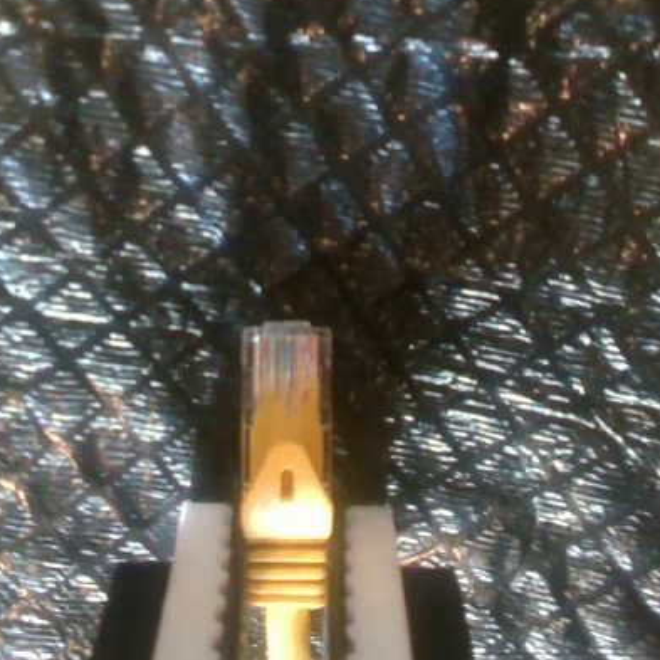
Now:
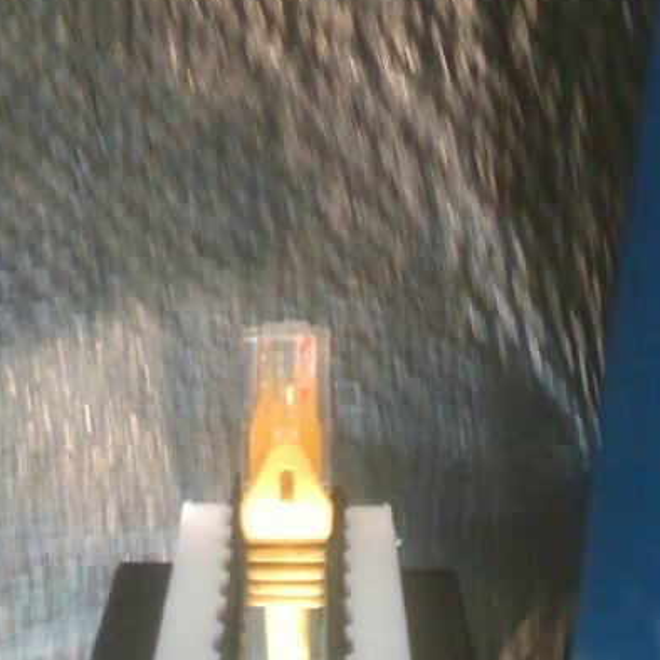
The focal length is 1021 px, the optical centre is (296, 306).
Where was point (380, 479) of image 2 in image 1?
out of view
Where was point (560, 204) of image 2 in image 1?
out of view
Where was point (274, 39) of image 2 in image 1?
hidden
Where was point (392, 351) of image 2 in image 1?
out of view
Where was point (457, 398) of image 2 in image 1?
out of view
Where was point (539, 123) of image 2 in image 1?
out of view
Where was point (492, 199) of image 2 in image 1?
out of view
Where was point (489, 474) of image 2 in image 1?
out of view
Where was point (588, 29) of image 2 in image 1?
out of view
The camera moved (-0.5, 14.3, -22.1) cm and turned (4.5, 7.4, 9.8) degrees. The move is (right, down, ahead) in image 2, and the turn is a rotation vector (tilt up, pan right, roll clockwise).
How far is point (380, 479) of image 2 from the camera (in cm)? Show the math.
Match in image 1: out of view, so can't triangulate
Depth by eye: about 39.6 cm
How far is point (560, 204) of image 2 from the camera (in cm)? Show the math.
Match in image 1: out of view, so can't triangulate
Depth by eye: about 39.6 cm
